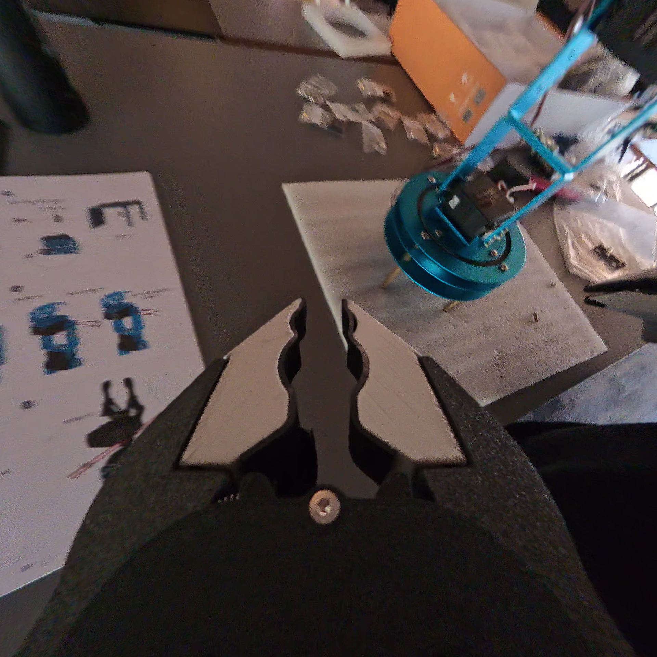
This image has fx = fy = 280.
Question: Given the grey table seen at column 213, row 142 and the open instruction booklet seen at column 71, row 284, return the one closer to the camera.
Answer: The open instruction booklet.

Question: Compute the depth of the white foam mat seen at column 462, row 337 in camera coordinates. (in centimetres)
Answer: 27.5 cm.

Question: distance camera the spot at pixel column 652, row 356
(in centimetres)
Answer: 206.3 cm.

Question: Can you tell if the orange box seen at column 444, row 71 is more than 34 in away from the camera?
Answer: No.

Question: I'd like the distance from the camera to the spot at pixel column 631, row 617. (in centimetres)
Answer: 15.6 cm.

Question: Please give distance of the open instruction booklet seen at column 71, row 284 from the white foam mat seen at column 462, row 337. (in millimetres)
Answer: 335 mm.

